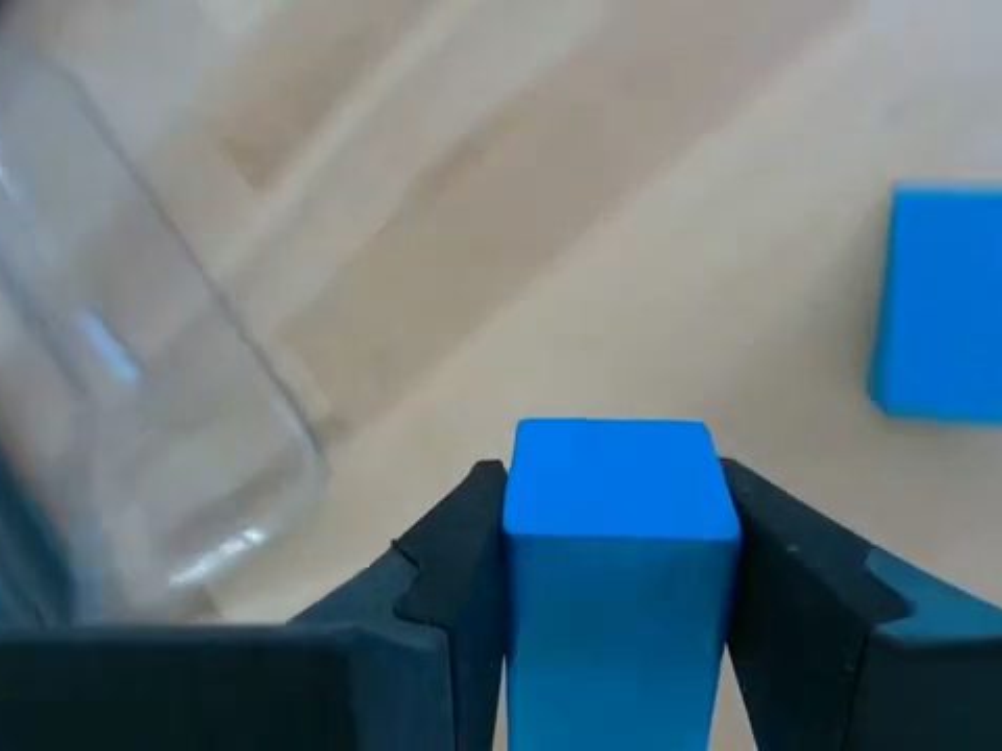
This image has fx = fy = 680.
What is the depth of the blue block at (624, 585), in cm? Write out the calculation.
True size: about 2.8 cm
Edge pixels: (510, 585), (731, 585)
Apparent size = 731 - 510 = 221 px
Depth = focal length * true size / apparent size = 680 * 2.8 / 221 = 8.6 cm
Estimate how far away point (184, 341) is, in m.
0.283
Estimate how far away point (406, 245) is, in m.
0.246
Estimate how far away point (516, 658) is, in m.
0.090
